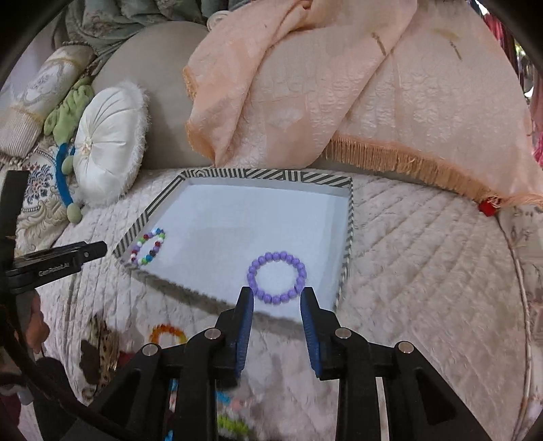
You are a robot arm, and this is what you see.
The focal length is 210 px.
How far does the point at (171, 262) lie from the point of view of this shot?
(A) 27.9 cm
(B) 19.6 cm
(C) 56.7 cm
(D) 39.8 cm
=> (A)
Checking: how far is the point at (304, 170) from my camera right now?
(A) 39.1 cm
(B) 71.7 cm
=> (A)
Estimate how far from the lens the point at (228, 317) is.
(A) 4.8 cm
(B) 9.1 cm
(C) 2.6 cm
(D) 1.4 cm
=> (B)
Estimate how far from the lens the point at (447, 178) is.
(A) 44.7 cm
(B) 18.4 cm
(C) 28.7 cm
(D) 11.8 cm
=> (C)
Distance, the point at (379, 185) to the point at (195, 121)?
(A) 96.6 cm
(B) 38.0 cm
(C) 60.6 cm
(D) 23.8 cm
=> (B)
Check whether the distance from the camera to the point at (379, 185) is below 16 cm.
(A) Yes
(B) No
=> (B)
